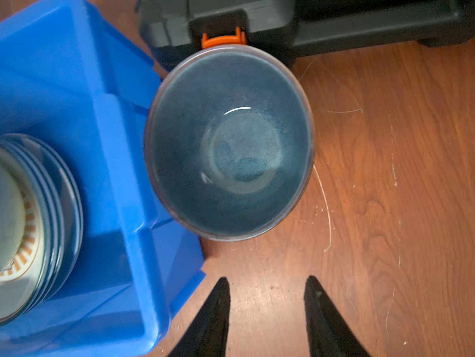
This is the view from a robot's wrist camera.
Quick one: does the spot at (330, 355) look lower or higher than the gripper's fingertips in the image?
The spot at (330, 355) is lower in the image.
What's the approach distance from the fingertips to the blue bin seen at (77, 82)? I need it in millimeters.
Looks like 171 millimeters.
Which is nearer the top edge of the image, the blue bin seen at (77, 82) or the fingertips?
The blue bin seen at (77, 82) is nearer the top of the image than the fingertips.
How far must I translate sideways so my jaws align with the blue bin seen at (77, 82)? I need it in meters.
0.199 meters to the left to line up with the blue bin seen at (77, 82).
